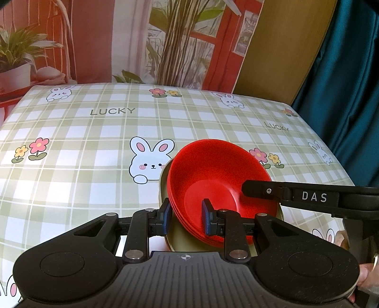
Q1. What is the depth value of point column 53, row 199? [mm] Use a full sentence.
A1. Measured from the camera, point column 53, row 199 is 182 millimeters away.

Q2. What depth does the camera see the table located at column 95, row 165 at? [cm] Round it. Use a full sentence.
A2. The table located at column 95, row 165 is at a depth of 23 centimeters.

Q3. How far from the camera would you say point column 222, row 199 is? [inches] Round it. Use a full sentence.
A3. Looking through the camera, point column 222, row 199 is about 8 inches away.

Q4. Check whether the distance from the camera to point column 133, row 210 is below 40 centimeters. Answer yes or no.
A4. Yes

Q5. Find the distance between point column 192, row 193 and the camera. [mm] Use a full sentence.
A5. Measured from the camera, point column 192, row 193 is 184 millimeters away.

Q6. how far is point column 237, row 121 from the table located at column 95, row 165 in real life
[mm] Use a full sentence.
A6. As the crow flies, the table located at column 95, row 165 to point column 237, row 121 is 320 millimeters.

